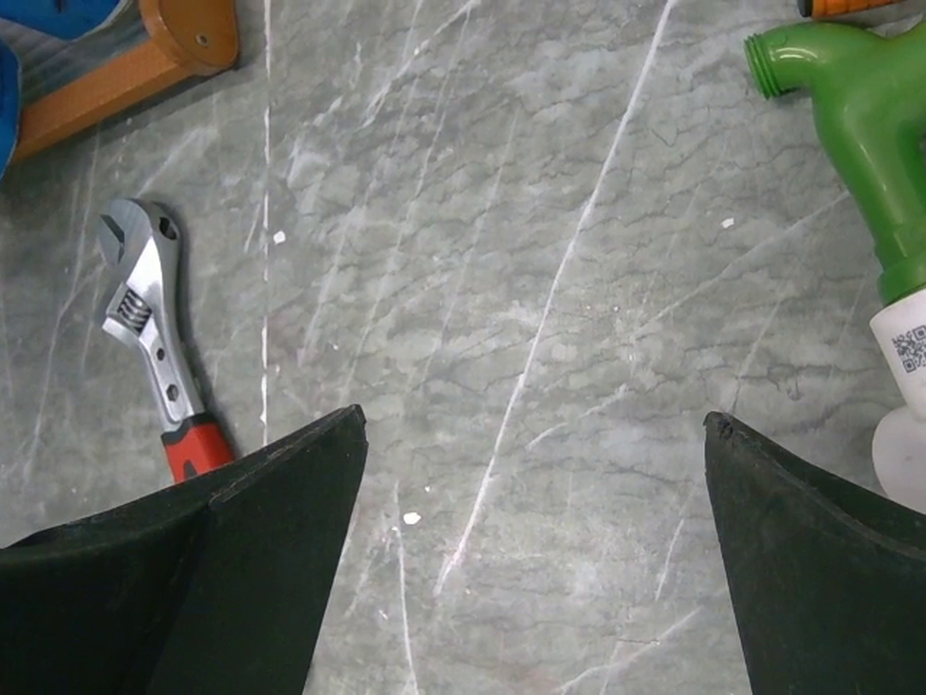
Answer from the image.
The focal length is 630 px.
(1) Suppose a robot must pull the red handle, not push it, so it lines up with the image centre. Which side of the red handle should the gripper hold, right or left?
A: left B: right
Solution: B
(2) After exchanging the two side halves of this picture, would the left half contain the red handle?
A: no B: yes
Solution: A
